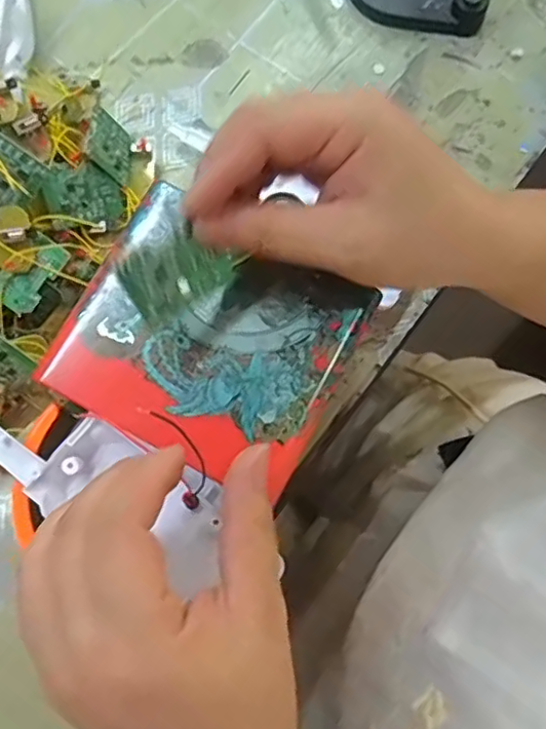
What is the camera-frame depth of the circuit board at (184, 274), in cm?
24.4
